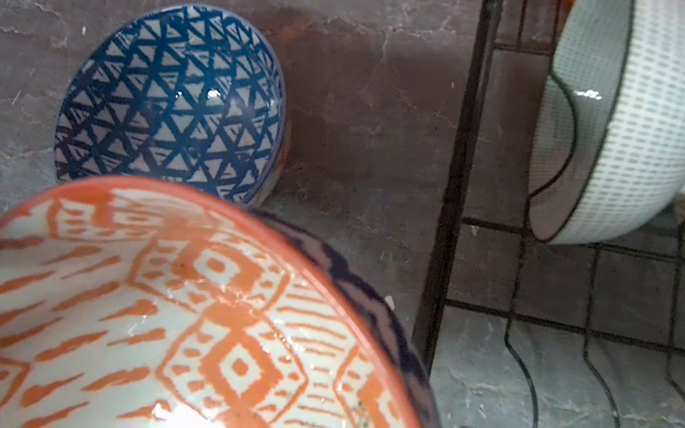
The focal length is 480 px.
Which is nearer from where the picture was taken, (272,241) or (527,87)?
(272,241)

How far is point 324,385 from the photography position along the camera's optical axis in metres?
0.13

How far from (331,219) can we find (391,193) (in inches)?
1.39

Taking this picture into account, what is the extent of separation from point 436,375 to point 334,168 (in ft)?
0.39

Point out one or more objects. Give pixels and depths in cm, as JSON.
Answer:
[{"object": "orange-patterned bowl", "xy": [196, 401], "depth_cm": 14.6}]

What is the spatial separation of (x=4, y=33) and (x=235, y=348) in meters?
0.33

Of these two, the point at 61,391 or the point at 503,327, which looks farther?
the point at 503,327

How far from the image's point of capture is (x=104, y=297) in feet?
0.43

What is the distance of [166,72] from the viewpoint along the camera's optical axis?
286 mm

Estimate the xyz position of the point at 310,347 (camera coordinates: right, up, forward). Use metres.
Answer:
(-0.007, -0.032, 0.132)

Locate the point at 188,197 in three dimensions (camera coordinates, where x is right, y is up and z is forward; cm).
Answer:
(-2.5, 0.3, 8.7)

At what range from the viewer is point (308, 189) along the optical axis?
281mm

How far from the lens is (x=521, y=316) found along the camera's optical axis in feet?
0.73

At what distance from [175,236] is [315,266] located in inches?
2.04

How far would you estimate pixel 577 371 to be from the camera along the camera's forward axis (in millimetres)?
221

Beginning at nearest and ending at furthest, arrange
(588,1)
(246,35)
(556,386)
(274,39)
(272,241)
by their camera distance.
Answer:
1. (272,241)
2. (588,1)
3. (556,386)
4. (246,35)
5. (274,39)

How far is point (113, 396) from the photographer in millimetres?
142

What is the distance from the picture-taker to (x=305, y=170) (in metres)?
0.28
